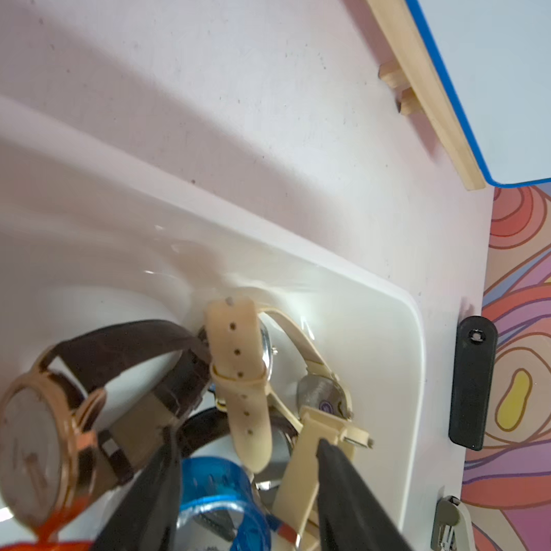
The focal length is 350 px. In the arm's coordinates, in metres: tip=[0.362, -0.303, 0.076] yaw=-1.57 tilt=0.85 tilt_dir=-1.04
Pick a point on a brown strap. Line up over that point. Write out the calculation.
Brown strap: at (123, 346)
Spot straight below the gripper: (147, 401)
Error right in the picture ≈ -0.019 m
Error up in the picture ≈ 0.028 m
Picture right, in the arm's axes = (cos(yaw), sin(yaw)) = (cos(-1.57), sin(-1.57)) = (0.001, -1.000)
Picture up, in the arm's axes = (-sin(yaw), cos(yaw)) = (1.000, 0.001)
Move = error right × picture right + error up × picture up = -0.019 × (0.001, -1.000) + 0.028 × (1.000, 0.001) = (0.028, 0.019) m
Target = tip + move = (0.362, -0.303) + (0.028, 0.019) = (0.390, -0.284) m
Distance to move = √(0.028² + 0.019²) = 0.034 m
Lined up already (within 0.02 m)? 0.034 ≥ 0.02, so no
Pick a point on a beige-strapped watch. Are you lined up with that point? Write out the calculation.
Beige-strapped watch: at (237, 373)
Spot straight below the gripper: (147, 401)
Error right in the picture ≈ 0.004 m
Error up in the picture ≈ 0.021 m
Picture right, in the arm's axes = (cos(yaw), sin(yaw)) = (cos(-1.57), sin(-1.57)) = (0.001, -1.000)
Picture up, in the arm's axes = (-sin(yaw), cos(yaw)) = (1.000, 0.001)
Move = error right × picture right + error up × picture up = 0.004 × (0.001, -1.000) + 0.021 × (1.000, 0.001) = (0.021, -0.004) m
Target = tip + move = (0.362, -0.303) + (0.021, -0.004) = (0.383, -0.307) m
Distance to move = √(0.021² + (-0.004)²) = 0.021 m
Lined up (within 0.02 m)? 0.021 ≥ 0.02, so no
